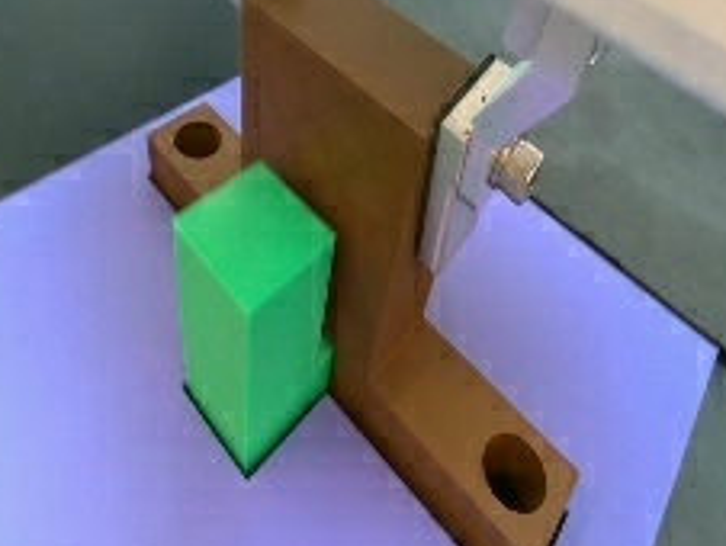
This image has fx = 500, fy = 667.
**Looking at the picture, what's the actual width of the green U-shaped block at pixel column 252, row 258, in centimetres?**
4.0

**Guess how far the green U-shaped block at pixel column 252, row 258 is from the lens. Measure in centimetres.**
12.1

